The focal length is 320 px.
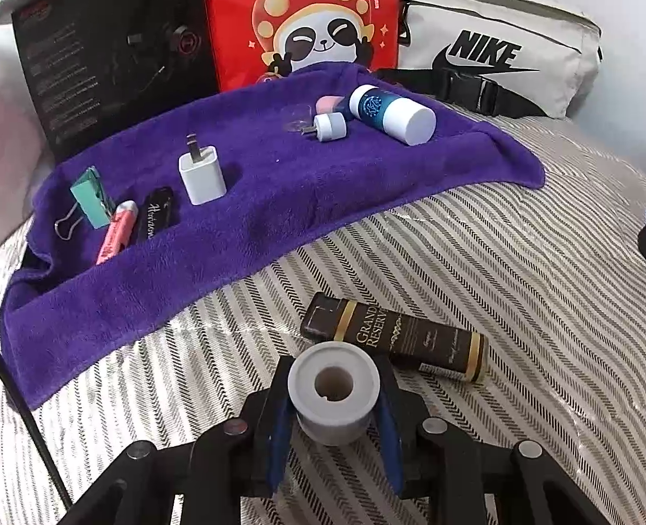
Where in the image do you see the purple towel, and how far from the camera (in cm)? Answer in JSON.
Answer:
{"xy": [286, 204], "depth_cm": 15.2}

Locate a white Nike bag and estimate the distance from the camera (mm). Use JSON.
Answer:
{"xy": [500, 37], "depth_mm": 287}

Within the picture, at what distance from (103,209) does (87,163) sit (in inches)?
3.82

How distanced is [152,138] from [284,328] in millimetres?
241

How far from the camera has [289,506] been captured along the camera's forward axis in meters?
0.088

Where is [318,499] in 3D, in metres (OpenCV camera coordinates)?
(-0.002, 0.082, 0.090)

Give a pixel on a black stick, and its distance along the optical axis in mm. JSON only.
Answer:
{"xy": [156, 213], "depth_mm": 183}

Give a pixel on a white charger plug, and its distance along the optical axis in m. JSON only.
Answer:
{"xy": [201, 175], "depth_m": 0.189}

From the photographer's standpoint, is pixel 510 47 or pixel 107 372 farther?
pixel 510 47

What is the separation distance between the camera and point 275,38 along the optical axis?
283 mm

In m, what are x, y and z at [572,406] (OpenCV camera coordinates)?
(0.110, 0.061, 0.099)

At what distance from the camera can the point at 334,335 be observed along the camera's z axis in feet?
0.414

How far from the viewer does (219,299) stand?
0.154 meters

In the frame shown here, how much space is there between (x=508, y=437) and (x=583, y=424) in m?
0.041

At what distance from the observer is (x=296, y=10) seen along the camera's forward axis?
0.880ft

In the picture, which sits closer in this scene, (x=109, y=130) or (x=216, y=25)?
(x=216, y=25)

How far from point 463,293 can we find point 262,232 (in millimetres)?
103

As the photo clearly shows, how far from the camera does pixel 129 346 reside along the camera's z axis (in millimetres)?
137

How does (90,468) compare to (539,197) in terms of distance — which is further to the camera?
(539,197)

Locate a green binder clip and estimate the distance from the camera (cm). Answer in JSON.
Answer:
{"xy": [91, 197], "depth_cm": 18.2}

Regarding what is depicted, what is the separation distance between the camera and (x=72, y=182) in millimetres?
228

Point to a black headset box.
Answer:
[119,42]

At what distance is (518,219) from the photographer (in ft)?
0.600
